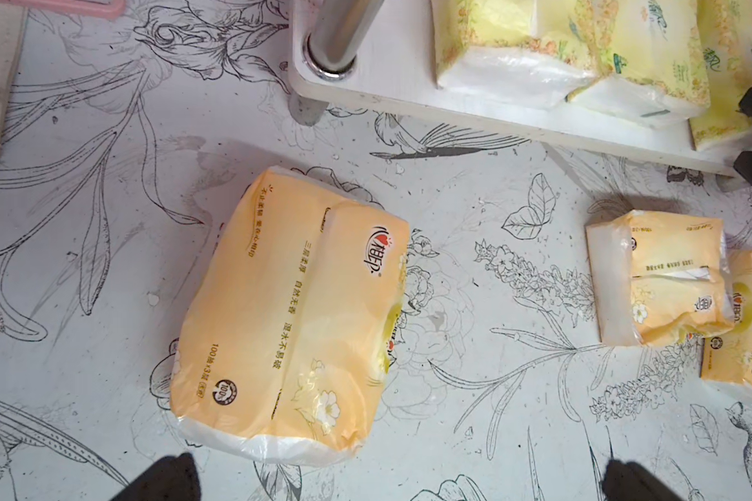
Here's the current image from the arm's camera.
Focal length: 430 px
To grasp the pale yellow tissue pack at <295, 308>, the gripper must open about 102mm.
